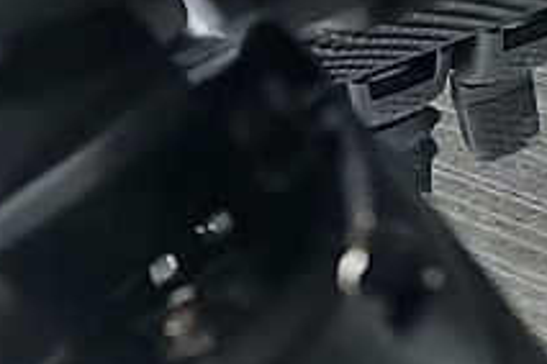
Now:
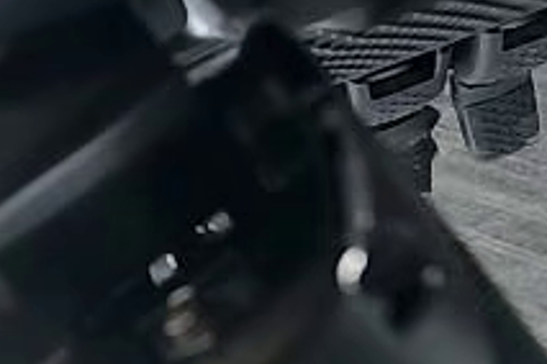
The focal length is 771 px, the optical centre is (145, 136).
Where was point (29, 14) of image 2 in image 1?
on the gripper
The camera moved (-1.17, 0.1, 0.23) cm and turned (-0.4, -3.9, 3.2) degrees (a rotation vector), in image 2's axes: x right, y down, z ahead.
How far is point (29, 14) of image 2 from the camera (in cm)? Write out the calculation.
Same point in image 1: it moves with the camera, so can't triangulate
Depth ≈ 6.5 cm
